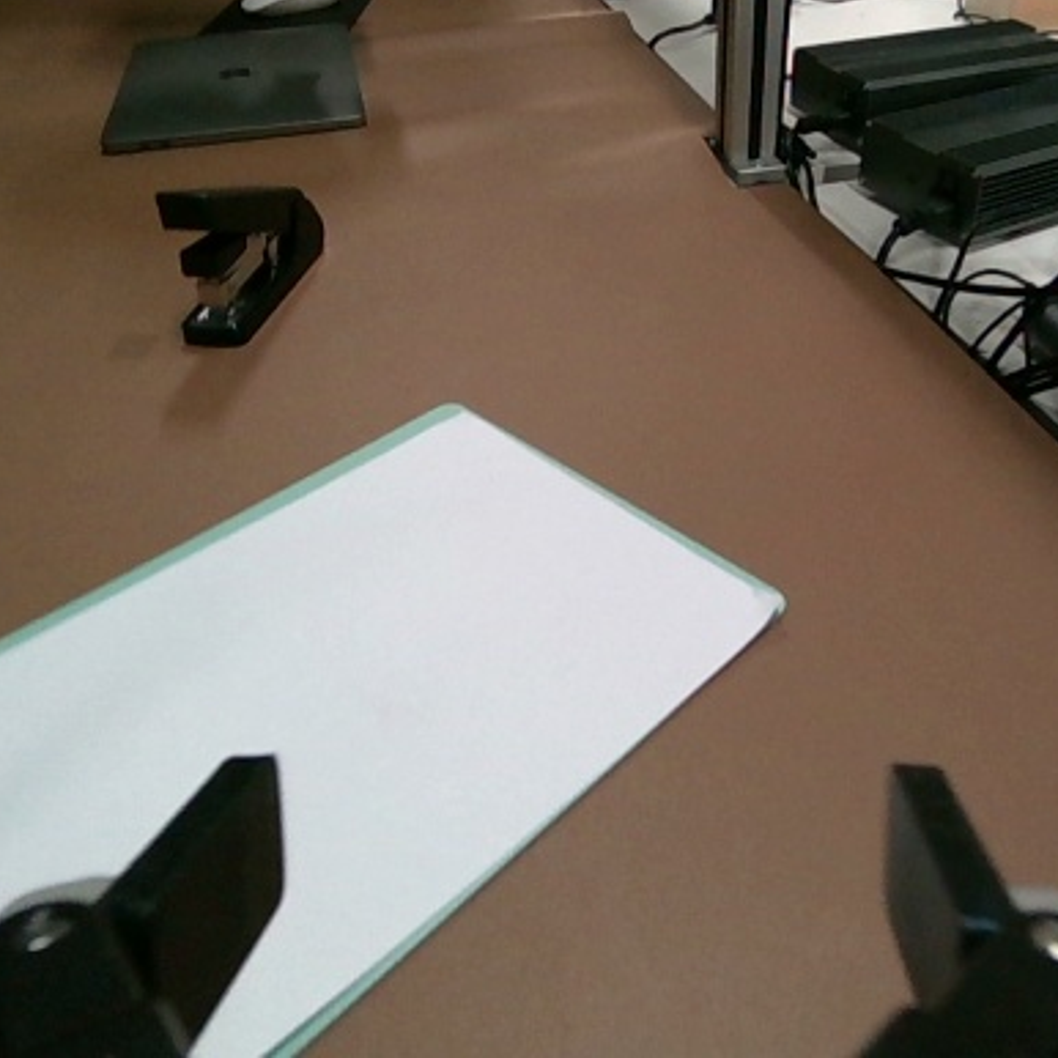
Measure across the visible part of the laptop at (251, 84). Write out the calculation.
Real size ≈ 20.9 cm
Opposite edges: (116, 99), (353, 74)
Size in pixels = √((353 - 116)² + (99 - 74)²) = 238 px
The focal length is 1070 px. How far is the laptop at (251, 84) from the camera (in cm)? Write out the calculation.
Depth = focal length · real size / size in pixels = 1070 · 20.9 / 238 = 94.0 cm
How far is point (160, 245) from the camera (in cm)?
71.9
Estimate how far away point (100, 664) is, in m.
0.407
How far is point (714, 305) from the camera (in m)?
0.650
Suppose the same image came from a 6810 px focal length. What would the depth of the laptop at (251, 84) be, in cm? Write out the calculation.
Depth = focal length · real size / size in pixels = 6810 · 20.9 / 238 = 598.0 cm
